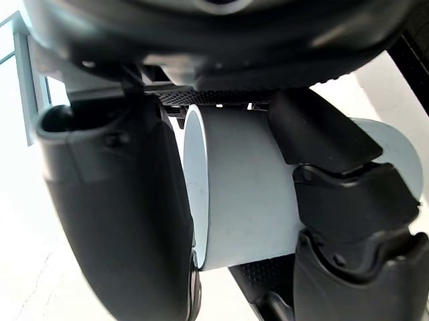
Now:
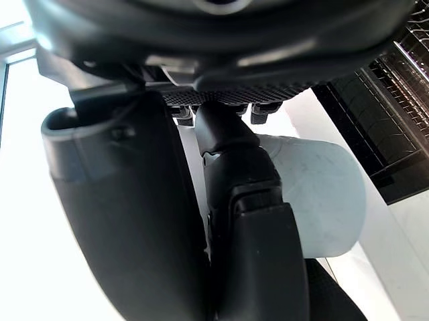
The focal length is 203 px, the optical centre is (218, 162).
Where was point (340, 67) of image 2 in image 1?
on the gripper
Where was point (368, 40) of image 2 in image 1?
on the gripper
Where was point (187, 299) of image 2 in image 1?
on the gripper
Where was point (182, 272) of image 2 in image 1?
on the gripper
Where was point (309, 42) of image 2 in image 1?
on the gripper
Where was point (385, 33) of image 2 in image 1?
on the gripper
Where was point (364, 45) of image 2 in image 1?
on the gripper
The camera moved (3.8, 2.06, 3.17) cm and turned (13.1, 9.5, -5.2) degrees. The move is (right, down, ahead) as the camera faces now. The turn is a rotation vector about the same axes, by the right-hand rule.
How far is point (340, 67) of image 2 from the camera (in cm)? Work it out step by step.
Same point in image 1: it moves with the camera, so can't triangulate
Depth ~ 5.2 cm
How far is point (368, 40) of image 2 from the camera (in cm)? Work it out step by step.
Same point in image 1: it moves with the camera, so can't triangulate
Depth ~ 4.6 cm
